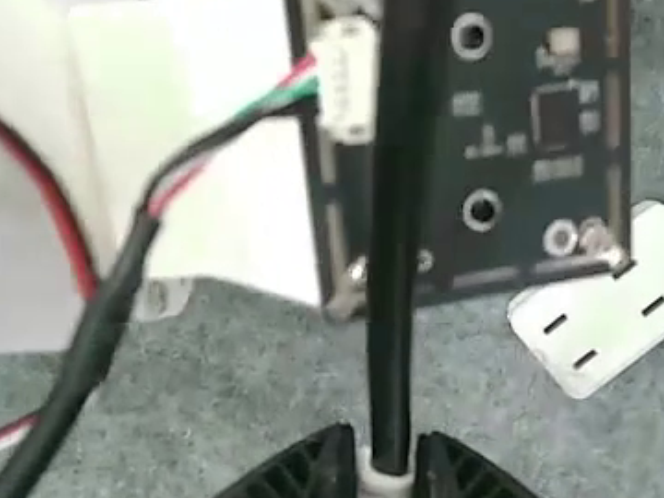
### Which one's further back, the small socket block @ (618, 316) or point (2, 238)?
The small socket block @ (618, 316).

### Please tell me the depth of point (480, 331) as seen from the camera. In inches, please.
About 8.9 inches.

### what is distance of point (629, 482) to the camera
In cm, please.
About 23.0 centimetres.

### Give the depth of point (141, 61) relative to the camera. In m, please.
About 0.110 metres.

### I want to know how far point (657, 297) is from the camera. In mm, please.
About 198 millimetres.

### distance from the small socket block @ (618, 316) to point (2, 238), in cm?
About 14.5 centimetres.

